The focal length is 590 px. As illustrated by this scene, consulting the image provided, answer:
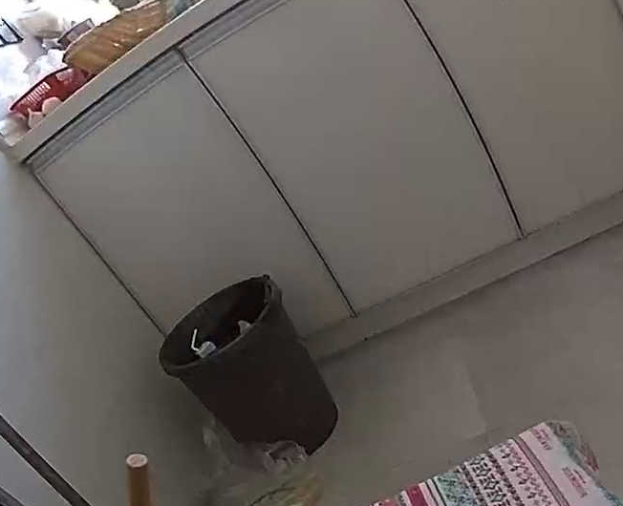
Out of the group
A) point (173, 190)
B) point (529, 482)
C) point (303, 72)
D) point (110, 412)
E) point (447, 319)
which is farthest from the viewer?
point (447, 319)

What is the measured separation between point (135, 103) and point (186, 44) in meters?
0.156

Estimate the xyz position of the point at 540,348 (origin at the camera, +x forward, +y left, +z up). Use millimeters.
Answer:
(1029, -431, -150)

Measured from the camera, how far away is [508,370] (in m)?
1.025

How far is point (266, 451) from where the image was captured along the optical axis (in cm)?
102.6

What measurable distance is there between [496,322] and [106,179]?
831 mm

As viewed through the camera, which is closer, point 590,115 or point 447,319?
point 590,115

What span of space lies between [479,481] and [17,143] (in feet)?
3.423

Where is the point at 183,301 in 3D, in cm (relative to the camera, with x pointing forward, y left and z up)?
(125.8, 27.7, -10.4)

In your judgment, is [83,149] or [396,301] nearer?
[83,149]

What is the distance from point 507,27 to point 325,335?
763 millimetres

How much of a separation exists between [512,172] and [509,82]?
178 mm

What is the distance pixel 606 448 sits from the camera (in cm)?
77.6

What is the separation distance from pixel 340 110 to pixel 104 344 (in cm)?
63.8

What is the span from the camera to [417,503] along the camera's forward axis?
52.6 cm

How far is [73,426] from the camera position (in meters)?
0.877

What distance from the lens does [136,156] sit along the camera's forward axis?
44.19 inches

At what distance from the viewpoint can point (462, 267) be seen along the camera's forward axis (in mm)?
1226

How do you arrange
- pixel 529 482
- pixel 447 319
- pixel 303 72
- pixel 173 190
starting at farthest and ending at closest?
pixel 447 319, pixel 173 190, pixel 303 72, pixel 529 482

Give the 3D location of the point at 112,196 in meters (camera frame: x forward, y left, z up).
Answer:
(1.156, 0.397, 0.125)

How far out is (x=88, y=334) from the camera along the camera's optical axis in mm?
1044

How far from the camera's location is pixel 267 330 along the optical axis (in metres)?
1.003
